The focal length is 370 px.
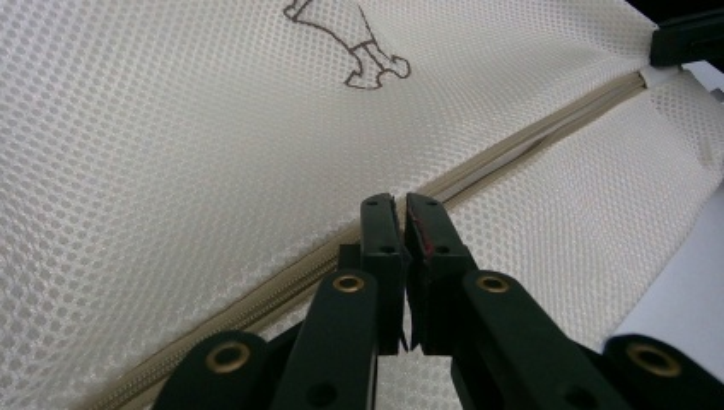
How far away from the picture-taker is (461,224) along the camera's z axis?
0.151m

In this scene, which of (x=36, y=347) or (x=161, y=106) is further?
(x=161, y=106)

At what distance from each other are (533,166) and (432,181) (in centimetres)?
6.1

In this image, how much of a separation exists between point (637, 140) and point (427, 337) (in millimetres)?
213

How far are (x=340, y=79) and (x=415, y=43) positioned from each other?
6.1 centimetres

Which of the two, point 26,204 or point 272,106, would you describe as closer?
point 26,204

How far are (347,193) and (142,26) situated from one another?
0.120 meters

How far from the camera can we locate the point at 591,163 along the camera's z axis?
200 mm

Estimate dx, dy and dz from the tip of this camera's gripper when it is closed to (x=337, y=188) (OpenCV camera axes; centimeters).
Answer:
(-1.9, -1.4, 2.8)

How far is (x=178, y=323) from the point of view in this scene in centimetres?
9.5

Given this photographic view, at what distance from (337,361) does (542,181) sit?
0.522ft

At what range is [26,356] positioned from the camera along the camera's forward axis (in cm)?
8.9

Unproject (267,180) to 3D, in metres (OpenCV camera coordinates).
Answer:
(-0.036, -0.009, 0.142)

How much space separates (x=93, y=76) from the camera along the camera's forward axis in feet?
0.462

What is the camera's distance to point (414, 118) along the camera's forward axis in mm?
180

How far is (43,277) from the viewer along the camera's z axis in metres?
0.097

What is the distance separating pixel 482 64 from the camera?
8.63 inches

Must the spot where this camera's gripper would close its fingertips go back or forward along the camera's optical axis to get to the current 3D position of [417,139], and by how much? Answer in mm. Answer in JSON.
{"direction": "forward", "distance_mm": 56}

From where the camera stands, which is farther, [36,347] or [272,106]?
[272,106]

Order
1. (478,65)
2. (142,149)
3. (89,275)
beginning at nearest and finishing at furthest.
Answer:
(89,275)
(142,149)
(478,65)

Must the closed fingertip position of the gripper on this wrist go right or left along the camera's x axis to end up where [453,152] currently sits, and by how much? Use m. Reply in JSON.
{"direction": "right", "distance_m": 0.032}

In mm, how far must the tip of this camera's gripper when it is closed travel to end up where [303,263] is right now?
29

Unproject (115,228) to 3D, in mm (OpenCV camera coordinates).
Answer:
(-76, 7, 113)

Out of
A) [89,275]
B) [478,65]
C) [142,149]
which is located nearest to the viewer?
[89,275]

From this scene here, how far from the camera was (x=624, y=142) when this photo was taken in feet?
0.699

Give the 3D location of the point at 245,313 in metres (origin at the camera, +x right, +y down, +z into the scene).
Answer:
(-0.031, 0.029, 0.098)

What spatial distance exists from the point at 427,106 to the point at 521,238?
78mm
